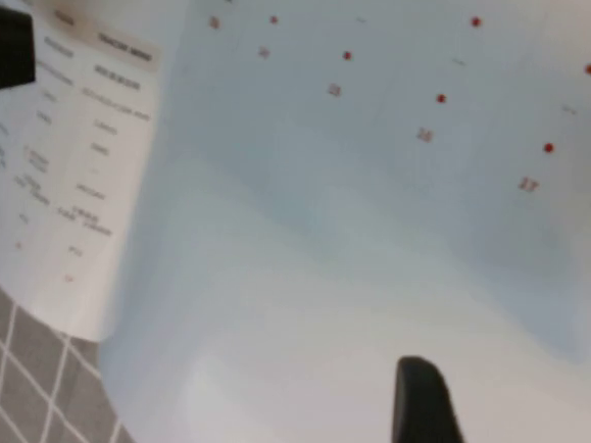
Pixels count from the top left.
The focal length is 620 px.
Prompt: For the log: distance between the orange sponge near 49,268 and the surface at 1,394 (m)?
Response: no orange sponge in view

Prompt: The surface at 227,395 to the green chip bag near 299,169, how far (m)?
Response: no green chip bag in this image

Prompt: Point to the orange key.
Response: not in the image

